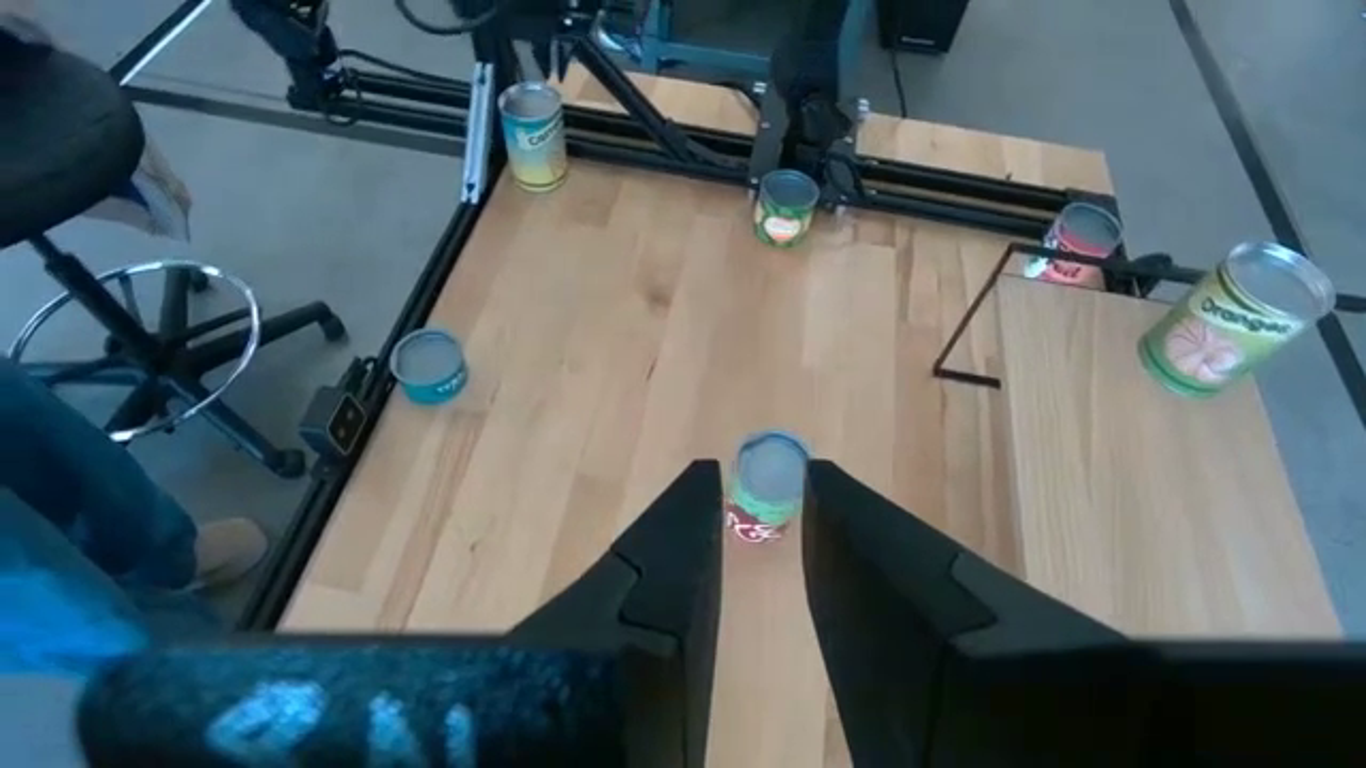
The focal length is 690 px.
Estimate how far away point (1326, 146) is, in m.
2.322
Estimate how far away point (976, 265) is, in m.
0.789
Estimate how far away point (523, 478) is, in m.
0.607
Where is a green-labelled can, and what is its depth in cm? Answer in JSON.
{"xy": [790, 193], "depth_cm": 75.5}
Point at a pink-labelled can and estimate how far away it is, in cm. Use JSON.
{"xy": [765, 493], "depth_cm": 52.7}
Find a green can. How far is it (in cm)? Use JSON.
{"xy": [1264, 295], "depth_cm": 45.0}
